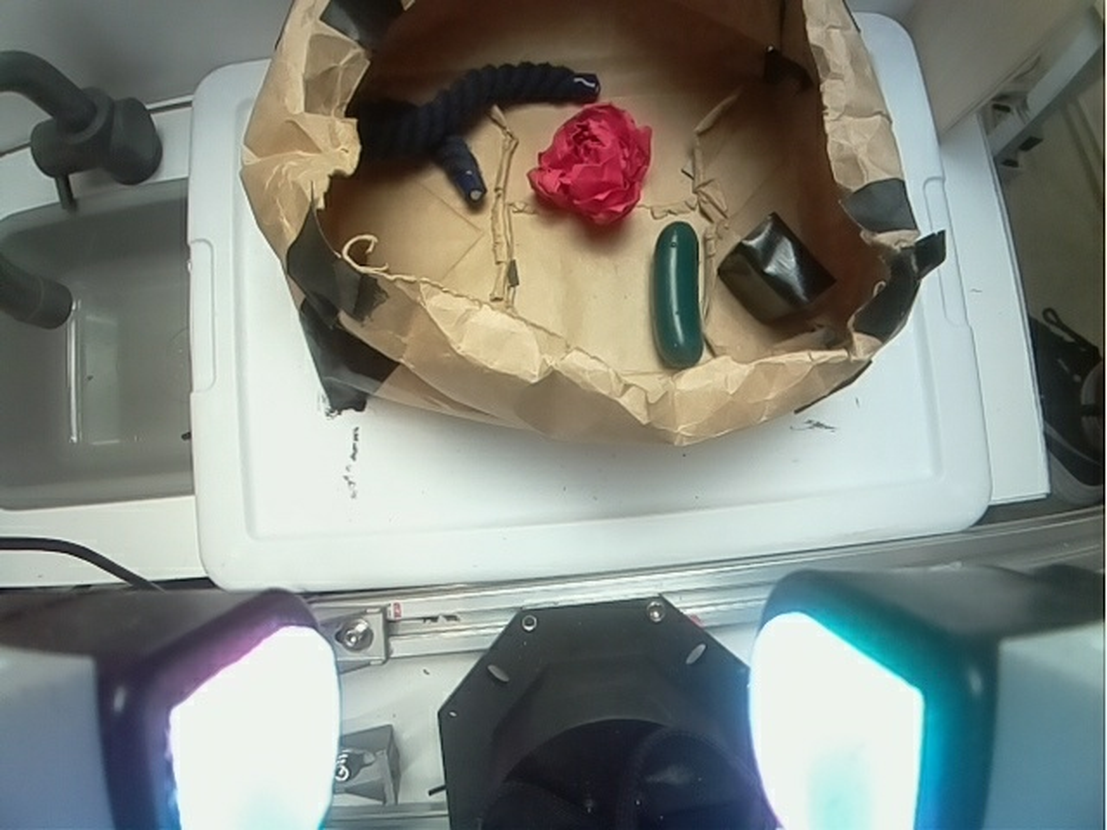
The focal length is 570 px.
Query: Where, left or right, would the black box @ <779, 268> be in a left-right mirrored copy of the picture?
Result: left
Query: If something struck the grey sink @ <87, 381> on its left as seen in the photo, would the grey sink @ <87, 381> move toward the middle or the edge of the frame?
Result: the middle
